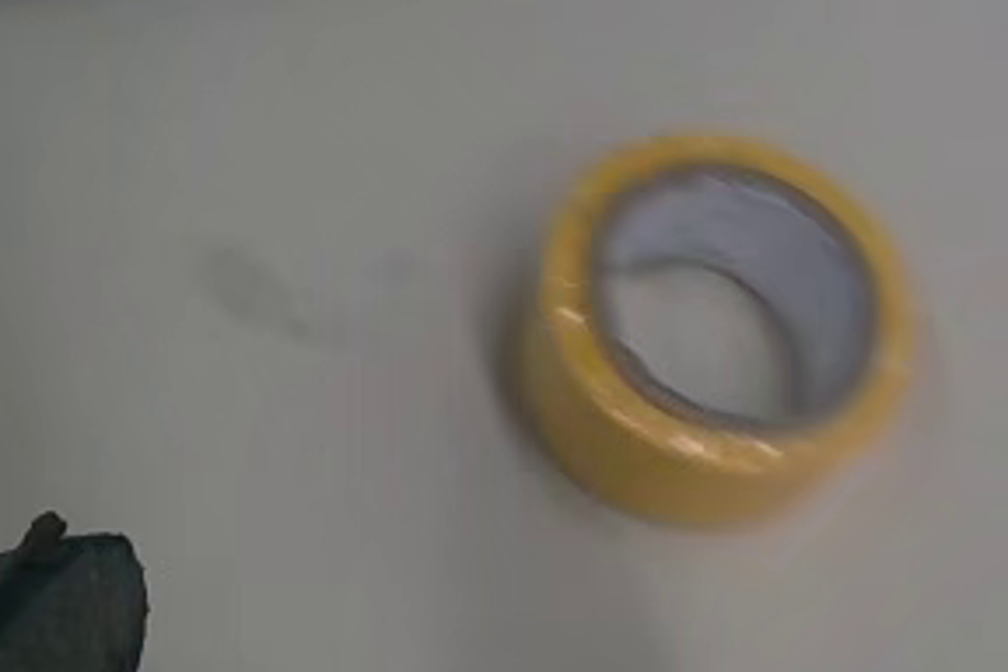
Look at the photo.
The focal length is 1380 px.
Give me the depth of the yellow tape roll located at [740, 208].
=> Its depth is about 16.9 centimeters.
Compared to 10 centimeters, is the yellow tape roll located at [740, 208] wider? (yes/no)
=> no
